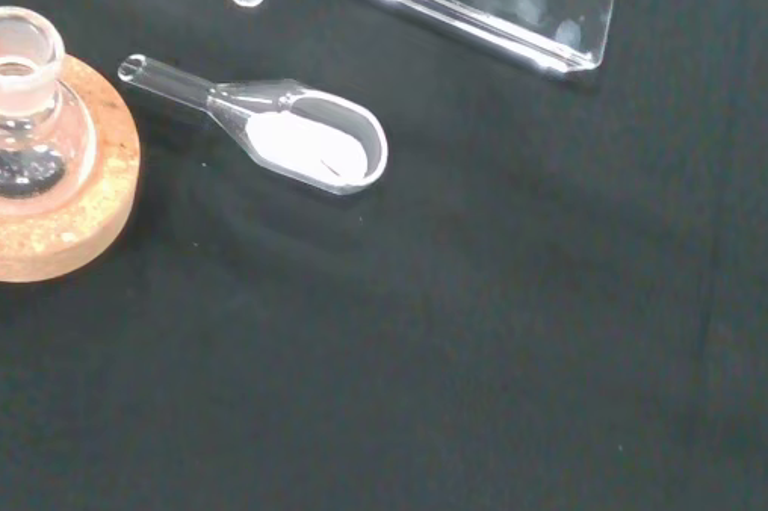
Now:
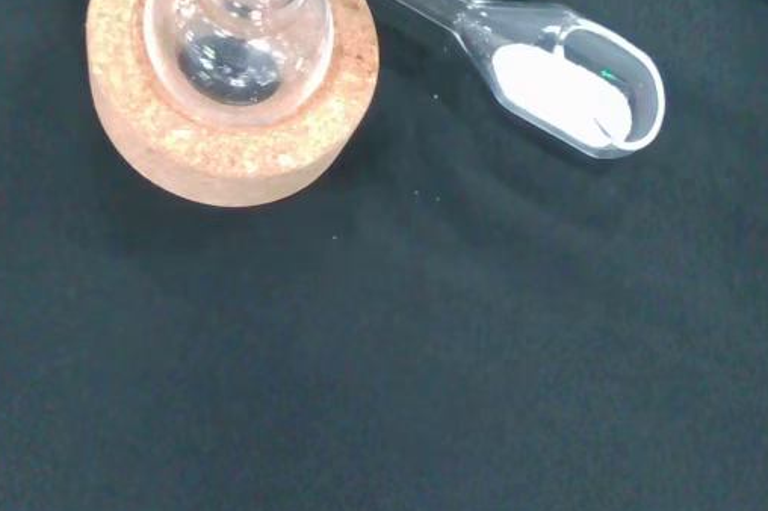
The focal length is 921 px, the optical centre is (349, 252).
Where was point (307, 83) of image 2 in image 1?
[80, 172]
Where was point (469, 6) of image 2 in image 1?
[214, 90]
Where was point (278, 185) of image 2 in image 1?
[67, 257]
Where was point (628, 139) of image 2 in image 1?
[365, 176]
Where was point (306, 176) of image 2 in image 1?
[92, 246]
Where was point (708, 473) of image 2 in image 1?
[460, 432]
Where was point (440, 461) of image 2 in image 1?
[238, 459]
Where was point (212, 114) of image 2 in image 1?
[2, 209]
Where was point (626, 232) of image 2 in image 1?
[374, 250]
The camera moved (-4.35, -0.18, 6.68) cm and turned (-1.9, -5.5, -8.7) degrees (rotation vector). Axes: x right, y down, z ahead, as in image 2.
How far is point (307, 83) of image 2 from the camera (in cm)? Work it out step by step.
Same point in image 1: (80, 172)
Lens distortion: small
Without the rotation = (80, 172) rotated by (1.9, 5.5, 8.7) degrees = (189, 111)
Parallax in x = 189 - 307 = -118 px
Pixels from centre = 189 - 349 = -160 px
Depth = (focal length × move right - pixels from centre × move ahead) / parallax = (921 × (-4.35) - (-160) × 6.68) / (-118) = (-4006.35 - (-1068.8)) / (-118) = -2937.55 / (-118) = 24.9 cm
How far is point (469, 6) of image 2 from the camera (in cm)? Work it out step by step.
Same point in image 1: (214, 90)
Lens distortion: small
Without the rotation = (214, 90) rotated by (1.9, 5.5, 8.7) degrees = (331, 48)
Parallax in x = 331 - 469 = -138 px
Pixels from centre = 331 - 349 = -18 px
Depth = (focal length × move right - pixels from centre × move ahead) / parallax = (921 × (-4.35) - (-18) × 6.68) / (-138) = (-4006.35 - (-120.24)) / (-138) = -3886.11 / (-138) = 28.2 cm
